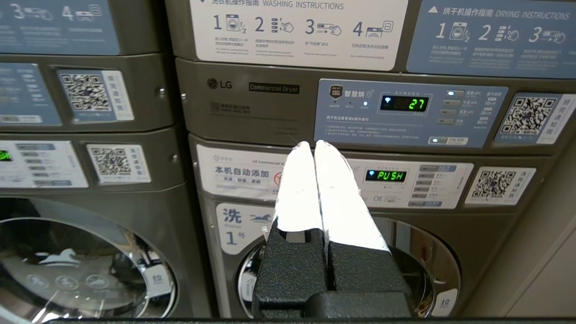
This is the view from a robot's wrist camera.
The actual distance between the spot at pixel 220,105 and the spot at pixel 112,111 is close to one hundred ninety-one millimetres.
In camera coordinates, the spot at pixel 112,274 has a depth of seven hundred twenty-seven millimetres.
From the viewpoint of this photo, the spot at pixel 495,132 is four hundred sixty-five millimetres away.
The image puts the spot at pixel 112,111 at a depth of four hundred ninety millimetres.
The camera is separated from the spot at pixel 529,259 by six hundred thirty-one millimetres.
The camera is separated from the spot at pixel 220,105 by four hundred sixty-two millimetres.
